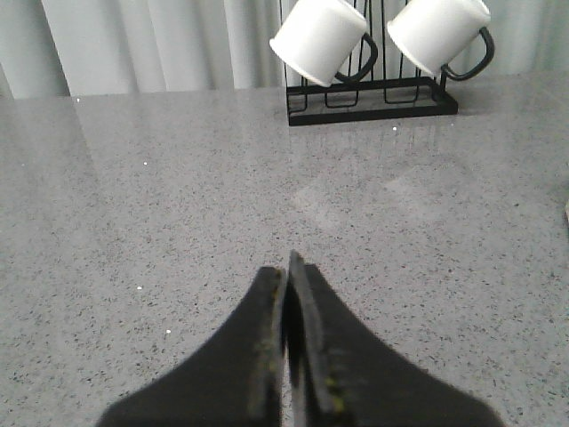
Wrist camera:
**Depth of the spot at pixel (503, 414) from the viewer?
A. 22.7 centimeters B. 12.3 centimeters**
A

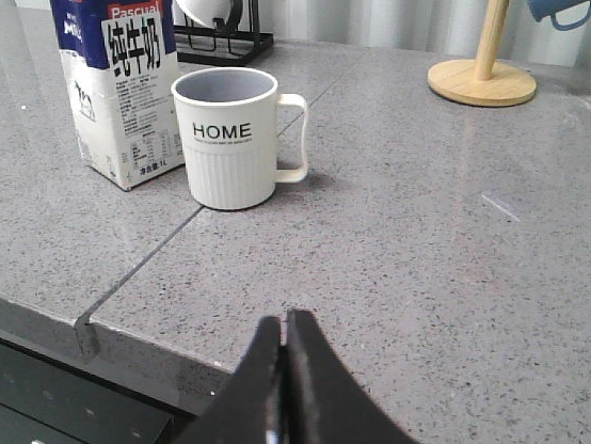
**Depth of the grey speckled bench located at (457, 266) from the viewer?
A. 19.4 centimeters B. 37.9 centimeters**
B

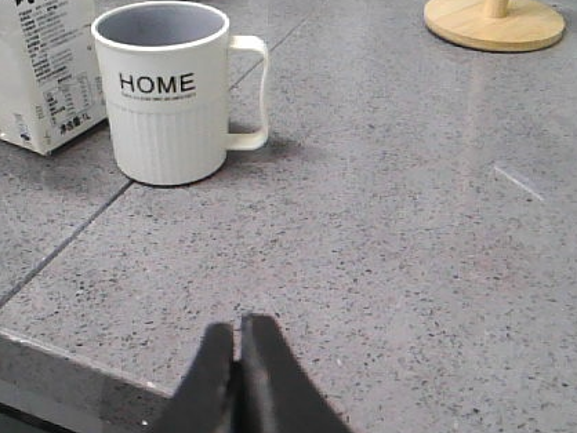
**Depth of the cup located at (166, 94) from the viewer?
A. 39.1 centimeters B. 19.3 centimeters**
A

